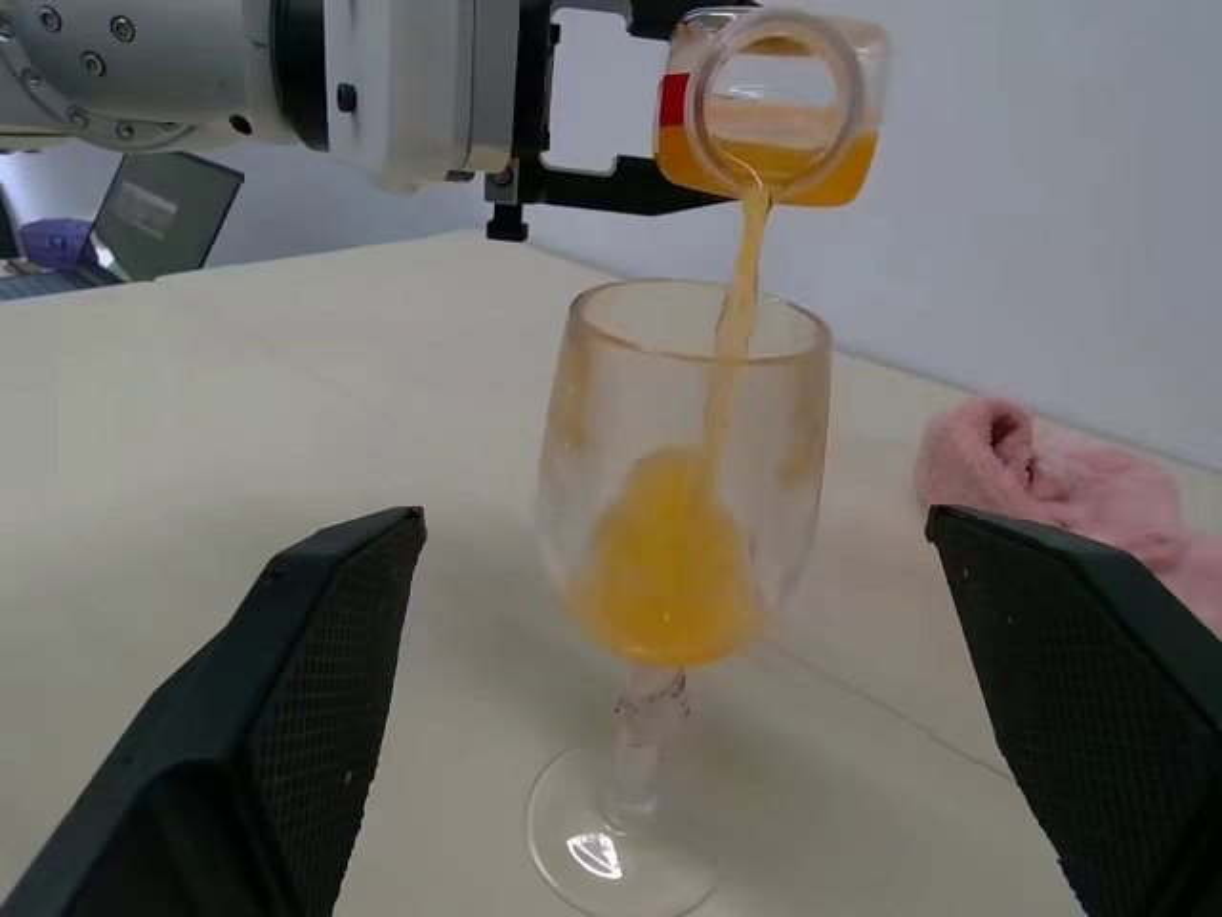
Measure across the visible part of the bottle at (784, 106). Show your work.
Physical size ≈ 5.2 cm
Opposite edges: (661, 88), (881, 121)
Size in the image = √((881 - 661)² + (121 - 88)²) = 222 px
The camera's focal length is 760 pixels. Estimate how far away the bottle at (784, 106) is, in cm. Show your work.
Depth = focal length × physical size / size in the image = 760 × 5.2 / 222 = 17.8 cm
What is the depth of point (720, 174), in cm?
17.7
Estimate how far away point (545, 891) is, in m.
0.224
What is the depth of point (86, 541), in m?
0.342
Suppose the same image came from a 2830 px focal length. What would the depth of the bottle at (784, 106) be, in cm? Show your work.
Depth = focal length × physical size / size in the image = 2830 × 5.2 / 222 = 66.3 cm
